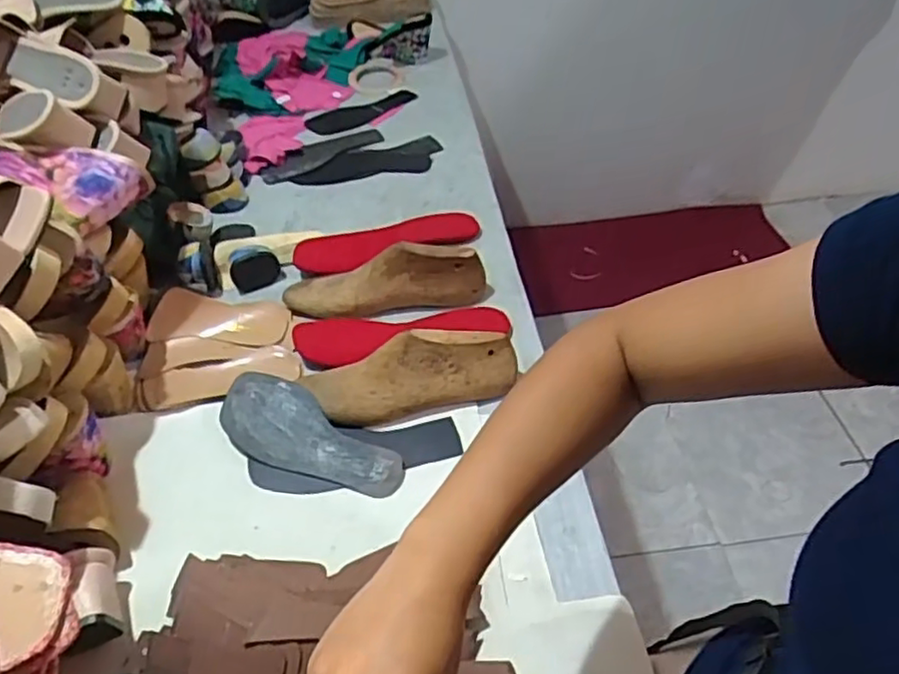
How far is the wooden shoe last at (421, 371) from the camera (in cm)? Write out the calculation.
Edges: (303, 385), (511, 339)
Real size ~ 21.7 cm
Size in the image = sqrt((511 - 303)**2 + (385 - 339)**2) = 213 px
Focal length ~ 670 px
Distance from the camera = focal length * real size / size in the image = 670 * 21.7 / 213 = 68.3 cm
